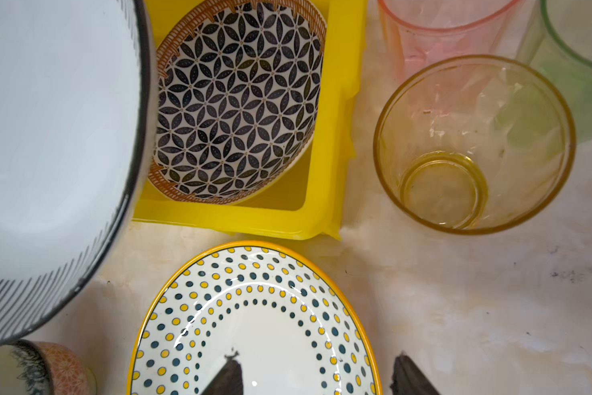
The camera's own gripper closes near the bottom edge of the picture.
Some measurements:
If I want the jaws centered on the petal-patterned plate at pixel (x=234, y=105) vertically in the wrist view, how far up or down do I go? up: 0.059 metres
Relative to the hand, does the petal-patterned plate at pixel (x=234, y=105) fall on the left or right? left
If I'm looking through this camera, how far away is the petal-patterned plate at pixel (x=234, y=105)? 0.276 metres
